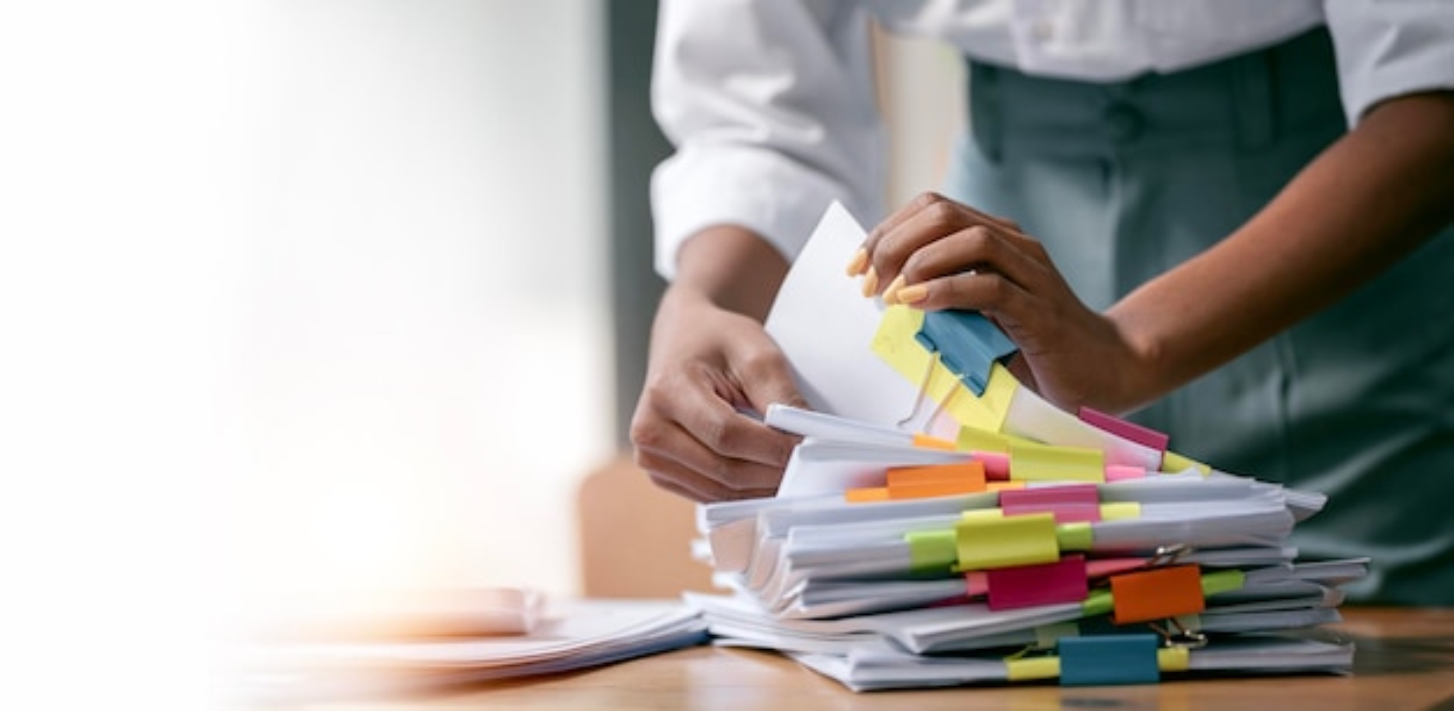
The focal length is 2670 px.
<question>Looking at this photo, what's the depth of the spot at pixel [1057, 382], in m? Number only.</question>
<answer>1.35</answer>
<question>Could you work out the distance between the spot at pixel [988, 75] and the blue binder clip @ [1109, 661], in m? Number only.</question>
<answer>0.68</answer>
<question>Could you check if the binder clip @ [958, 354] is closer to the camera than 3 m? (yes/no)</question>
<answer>yes</answer>
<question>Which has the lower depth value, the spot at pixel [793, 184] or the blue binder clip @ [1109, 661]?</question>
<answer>blue binder clip @ [1109, 661]</answer>
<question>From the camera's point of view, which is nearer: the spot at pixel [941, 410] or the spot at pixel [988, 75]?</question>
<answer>spot at pixel [941, 410]</answer>
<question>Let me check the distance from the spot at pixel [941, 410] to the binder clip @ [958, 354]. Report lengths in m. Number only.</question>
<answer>0.03</answer>
